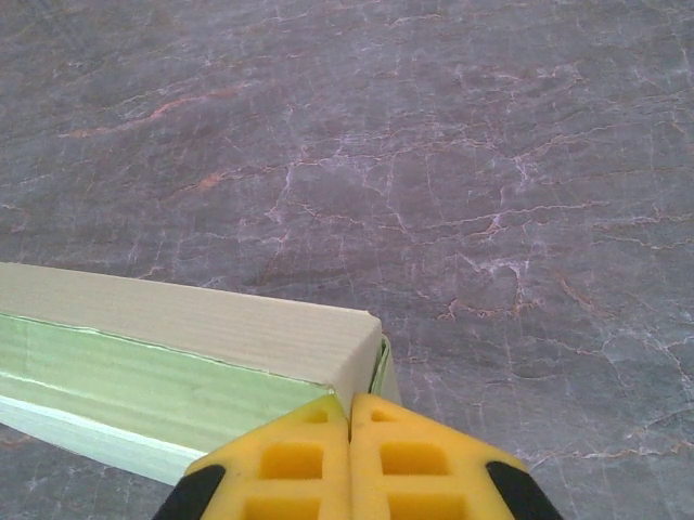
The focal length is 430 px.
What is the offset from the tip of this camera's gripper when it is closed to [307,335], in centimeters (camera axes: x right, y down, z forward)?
(-1.1, -1.7, 0.7)

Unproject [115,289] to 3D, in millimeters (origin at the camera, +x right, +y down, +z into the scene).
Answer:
(-70, 10, 124)

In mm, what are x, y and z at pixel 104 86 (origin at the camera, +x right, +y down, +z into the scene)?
(-239, -165, 406)

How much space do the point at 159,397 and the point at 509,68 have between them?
298mm

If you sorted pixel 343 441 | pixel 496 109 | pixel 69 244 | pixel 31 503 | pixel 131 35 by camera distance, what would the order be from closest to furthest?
pixel 343 441 < pixel 31 503 < pixel 496 109 < pixel 69 244 < pixel 131 35

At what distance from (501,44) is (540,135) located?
9.7 cm

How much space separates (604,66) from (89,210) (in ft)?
1.230

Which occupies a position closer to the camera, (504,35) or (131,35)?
(504,35)

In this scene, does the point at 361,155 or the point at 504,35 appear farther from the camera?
the point at 504,35

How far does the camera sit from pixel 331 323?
0.106m

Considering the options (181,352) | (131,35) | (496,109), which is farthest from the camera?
(131,35)

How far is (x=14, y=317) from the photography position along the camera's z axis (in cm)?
11.1

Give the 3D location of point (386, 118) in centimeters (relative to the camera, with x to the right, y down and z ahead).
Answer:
(2.5, -9.6, 29.5)

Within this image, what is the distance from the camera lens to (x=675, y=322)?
0.612 ft

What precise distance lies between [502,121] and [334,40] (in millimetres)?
173

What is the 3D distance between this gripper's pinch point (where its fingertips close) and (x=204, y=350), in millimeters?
36

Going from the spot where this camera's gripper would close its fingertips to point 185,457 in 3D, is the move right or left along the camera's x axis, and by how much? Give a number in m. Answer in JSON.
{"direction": "left", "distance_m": 0.041}

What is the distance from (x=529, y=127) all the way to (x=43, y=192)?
369 millimetres

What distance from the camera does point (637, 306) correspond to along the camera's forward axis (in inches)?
7.62

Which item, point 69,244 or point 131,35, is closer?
point 69,244

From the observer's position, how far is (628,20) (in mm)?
293

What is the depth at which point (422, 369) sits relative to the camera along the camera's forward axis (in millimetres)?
200

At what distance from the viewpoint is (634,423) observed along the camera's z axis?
0.559 ft

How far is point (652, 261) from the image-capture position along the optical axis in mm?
202

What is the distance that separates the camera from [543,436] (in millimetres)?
175

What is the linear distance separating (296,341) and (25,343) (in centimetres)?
7.5

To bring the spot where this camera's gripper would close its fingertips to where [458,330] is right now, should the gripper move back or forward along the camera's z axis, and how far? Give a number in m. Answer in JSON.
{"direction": "forward", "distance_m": 0.113}
